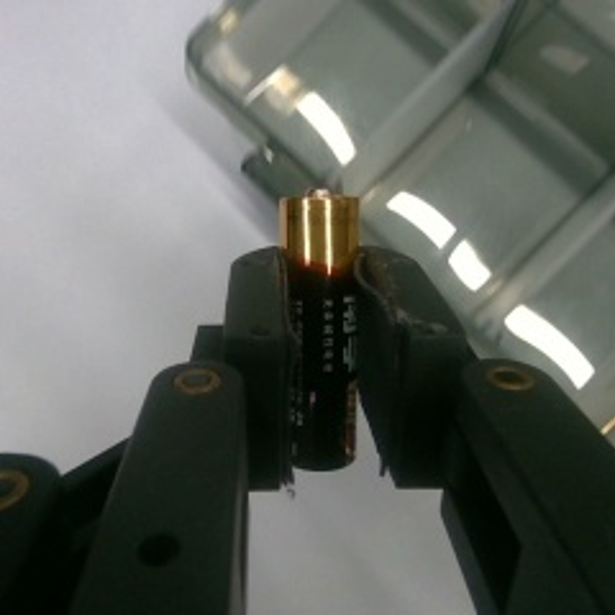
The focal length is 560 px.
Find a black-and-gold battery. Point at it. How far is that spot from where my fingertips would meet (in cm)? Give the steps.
Where the fingertips would meet: at (322, 339), depth ≈ 11.2 cm
Black-and-gold battery: at (319, 216), depth ≈ 10.2 cm
Forward = object depth - fingertip depth = 10.2 - 11.2 = -1.0 cm
Right of the fingertips ≈ -0.1 cm
Down from the fingertips ≈ -2.3 cm
Total distance = √(forward² + right² + down²) = √((-1.0)² + (-0.1)² + (-2.3)²) = 2.5 cm
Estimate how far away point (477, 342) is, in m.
0.16
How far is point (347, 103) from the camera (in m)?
0.17
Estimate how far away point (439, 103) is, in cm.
15.1
